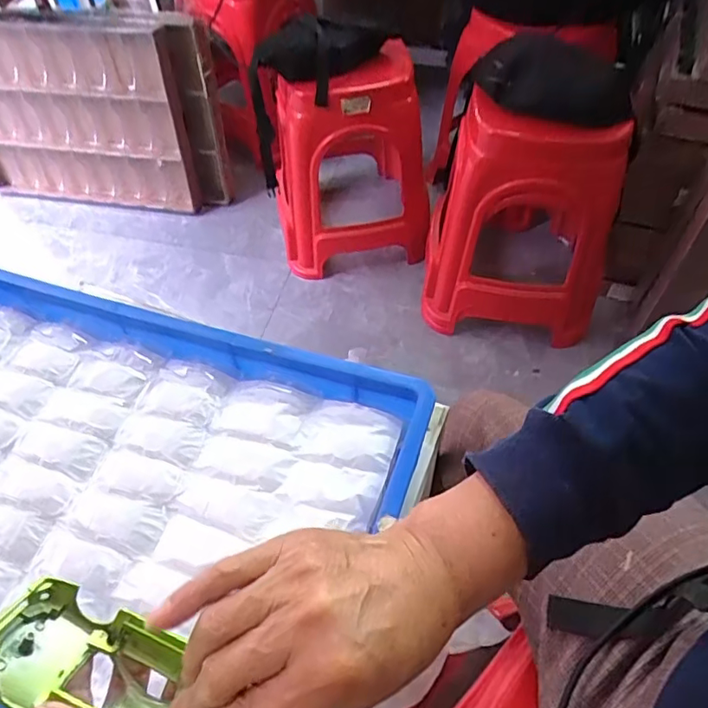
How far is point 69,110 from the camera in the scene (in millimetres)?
1511

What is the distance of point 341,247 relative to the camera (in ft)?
4.434

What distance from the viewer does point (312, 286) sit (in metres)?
1.397

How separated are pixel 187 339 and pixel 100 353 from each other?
0.094m

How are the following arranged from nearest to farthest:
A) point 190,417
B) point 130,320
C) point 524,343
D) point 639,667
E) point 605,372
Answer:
point 605,372, point 639,667, point 190,417, point 130,320, point 524,343

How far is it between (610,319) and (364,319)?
55.6 cm

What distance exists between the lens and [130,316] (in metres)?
0.581

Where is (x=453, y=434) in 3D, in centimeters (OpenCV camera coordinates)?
(11.9, 9.6, 65.4)

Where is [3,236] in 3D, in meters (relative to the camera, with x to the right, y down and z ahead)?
(-1.023, -0.342, 1.594)

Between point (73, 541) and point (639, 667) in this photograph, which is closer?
point (639, 667)

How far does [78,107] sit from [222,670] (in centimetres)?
166.0

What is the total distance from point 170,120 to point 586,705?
1.524 meters

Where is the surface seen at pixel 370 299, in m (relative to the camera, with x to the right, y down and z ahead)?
(0.040, -0.134, 1.350)

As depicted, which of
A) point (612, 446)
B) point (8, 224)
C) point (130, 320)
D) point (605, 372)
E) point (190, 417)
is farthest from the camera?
point (8, 224)

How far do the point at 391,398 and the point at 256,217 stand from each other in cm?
119.5

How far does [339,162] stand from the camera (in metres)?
1.667

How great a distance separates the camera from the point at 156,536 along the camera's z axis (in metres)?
0.465

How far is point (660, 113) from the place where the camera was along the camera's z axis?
38.72 inches

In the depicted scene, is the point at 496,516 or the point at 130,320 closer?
the point at 496,516

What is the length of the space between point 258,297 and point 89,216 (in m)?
0.664

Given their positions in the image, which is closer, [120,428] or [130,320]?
[120,428]

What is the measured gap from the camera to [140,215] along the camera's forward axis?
1.648 meters

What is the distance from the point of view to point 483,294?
1.144m
